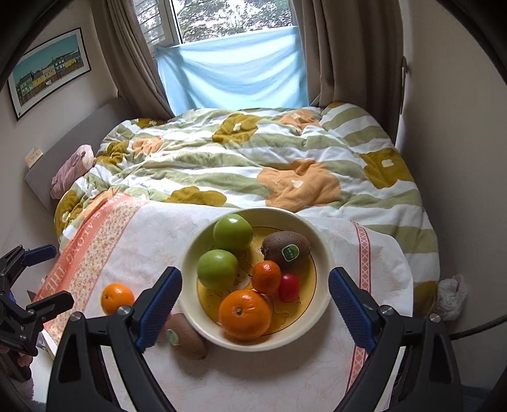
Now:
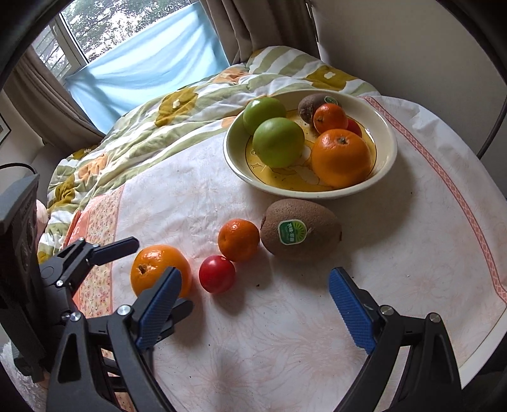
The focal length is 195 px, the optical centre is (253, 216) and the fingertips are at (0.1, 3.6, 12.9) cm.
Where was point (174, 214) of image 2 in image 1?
[148, 265]
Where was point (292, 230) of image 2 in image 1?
[172, 337]
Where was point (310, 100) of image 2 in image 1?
[270, 243]
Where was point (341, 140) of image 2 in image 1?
[236, 311]
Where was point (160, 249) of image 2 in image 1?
[122, 289]
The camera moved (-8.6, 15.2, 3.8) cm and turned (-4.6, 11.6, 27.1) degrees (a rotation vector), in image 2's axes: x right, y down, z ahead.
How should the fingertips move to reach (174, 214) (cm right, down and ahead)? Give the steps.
Same point in image 1: (148, 265)
Lens distortion: too large to triangulate
Depth ≈ 22.6 cm
Right of the camera ≈ -9.8 cm
Down from the camera ≈ -0.3 cm
From the fingertips = (right, down, depth) − fingertips = (-9.8, -0.3, 22.6) − (0.1, 3.6, 12.9) = (-9.9, -3.9, 9.7) cm
Between the fingers? no
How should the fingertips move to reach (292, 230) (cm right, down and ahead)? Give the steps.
Same point in image 1: (172, 337)
Lens distortion: too large to triangulate
Depth ≈ 13.7 cm
Right of the camera = (x − centre x) × depth ÷ focal length = (292 − 253) × 13.7 ÷ 195 = 2.7 cm
Down from the camera = (y − centre y) × depth ÷ focal length = (230 − 216) × 13.7 ÷ 195 = 1.0 cm
From the fingertips = (right, down, depth) − fingertips = (2.7, 1.0, 13.7) − (0.1, 3.6, 12.9) = (2.6, -2.6, 0.8) cm
Between the fingers? no
